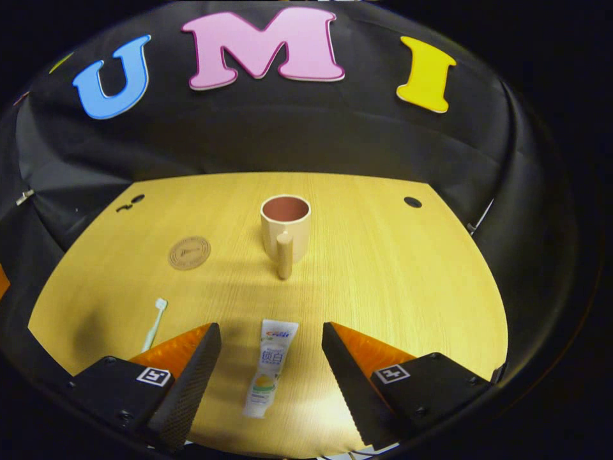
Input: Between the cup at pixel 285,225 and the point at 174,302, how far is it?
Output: approx. 23.1 centimetres
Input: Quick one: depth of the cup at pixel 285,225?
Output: approx. 28.7 centimetres
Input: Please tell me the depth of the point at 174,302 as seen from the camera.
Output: approx. 26.5 centimetres
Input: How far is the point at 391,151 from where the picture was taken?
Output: approx. 52.8 centimetres
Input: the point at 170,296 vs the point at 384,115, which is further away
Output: the point at 384,115
